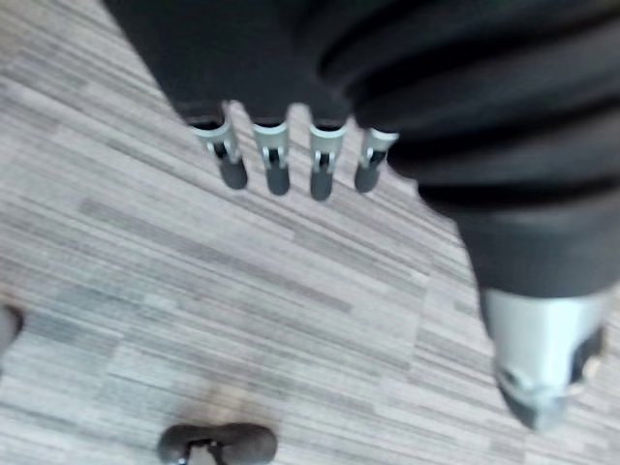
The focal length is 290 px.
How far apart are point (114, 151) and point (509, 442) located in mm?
1092

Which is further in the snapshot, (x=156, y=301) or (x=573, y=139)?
(x=156, y=301)

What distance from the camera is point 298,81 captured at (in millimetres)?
70

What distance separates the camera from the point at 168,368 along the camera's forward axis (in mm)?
532

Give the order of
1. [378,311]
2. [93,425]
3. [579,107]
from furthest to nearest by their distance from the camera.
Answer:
1. [378,311]
2. [93,425]
3. [579,107]

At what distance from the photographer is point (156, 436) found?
0.51 m

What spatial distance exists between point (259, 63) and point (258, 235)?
0.56 m

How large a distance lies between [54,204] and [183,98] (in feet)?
2.03

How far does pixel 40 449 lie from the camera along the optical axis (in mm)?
459

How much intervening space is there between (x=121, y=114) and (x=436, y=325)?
0.81m

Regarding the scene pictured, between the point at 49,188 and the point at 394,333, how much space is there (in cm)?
73.1

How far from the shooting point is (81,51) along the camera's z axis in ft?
1.84

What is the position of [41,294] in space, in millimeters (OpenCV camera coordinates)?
(-463, 90, 494)

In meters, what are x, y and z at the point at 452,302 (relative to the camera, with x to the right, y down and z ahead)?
(0.338, 0.153, 0.736)

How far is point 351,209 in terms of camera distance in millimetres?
690

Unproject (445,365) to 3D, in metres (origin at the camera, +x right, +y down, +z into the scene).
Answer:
(0.302, 0.295, 0.700)

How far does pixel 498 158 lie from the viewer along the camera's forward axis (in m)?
0.07

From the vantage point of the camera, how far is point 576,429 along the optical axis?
0.80m

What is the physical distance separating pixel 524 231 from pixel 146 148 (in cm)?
65.3

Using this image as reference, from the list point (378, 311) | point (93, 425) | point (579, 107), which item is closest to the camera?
point (579, 107)

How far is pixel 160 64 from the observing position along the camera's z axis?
0.199 ft

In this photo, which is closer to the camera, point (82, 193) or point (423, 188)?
point (423, 188)

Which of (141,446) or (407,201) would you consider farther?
(407,201)
